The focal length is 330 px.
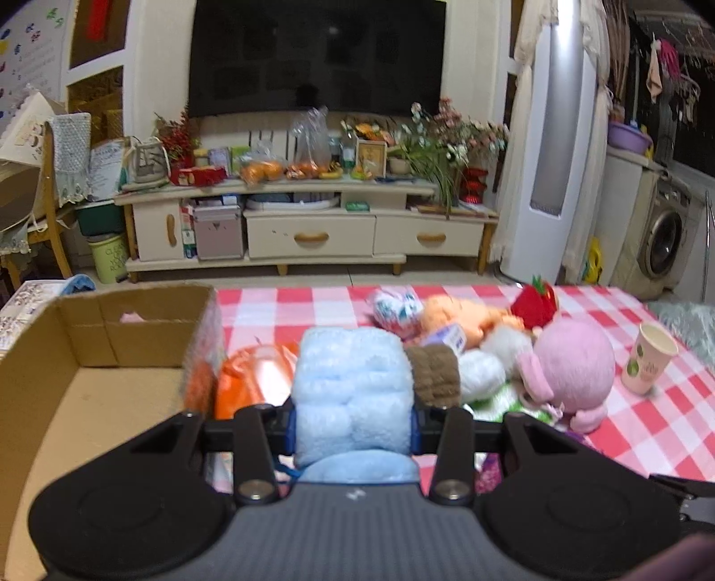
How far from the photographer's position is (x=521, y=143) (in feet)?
3.968

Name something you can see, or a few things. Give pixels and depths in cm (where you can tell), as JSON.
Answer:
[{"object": "open cardboard box", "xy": [134, 344], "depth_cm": 29.8}, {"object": "orange bag", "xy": [255, 380], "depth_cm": 22.1}, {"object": "TV cabinet", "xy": [309, 233], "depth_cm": 131.1}, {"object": "light blue fluffy soft toy", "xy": [353, 376]}, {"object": "red strawberry plush", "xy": [536, 304], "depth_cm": 33.9}, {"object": "cup", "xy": [650, 364]}]

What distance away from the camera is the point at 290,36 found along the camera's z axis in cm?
104.8

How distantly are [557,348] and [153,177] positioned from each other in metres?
1.506

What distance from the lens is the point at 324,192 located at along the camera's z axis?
131.6 centimetres

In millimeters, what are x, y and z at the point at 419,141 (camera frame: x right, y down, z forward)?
(297, -794, 1373)

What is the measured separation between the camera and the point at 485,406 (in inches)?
11.14

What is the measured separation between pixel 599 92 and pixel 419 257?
4.194 feet

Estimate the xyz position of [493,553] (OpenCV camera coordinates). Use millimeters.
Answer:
(27, 46, 48)

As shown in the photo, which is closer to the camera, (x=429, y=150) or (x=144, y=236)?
(x=144, y=236)

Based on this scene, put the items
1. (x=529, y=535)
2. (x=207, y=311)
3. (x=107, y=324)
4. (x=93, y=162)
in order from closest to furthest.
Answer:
1. (x=529, y=535)
2. (x=207, y=311)
3. (x=107, y=324)
4. (x=93, y=162)

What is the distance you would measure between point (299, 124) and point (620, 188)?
176.5cm

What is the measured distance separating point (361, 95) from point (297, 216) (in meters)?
0.643

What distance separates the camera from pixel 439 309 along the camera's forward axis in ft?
1.176

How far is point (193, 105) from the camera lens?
1141 millimetres

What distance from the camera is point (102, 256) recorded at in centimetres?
121.3

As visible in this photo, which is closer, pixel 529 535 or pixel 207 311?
pixel 529 535

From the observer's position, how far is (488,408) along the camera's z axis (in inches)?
11.05
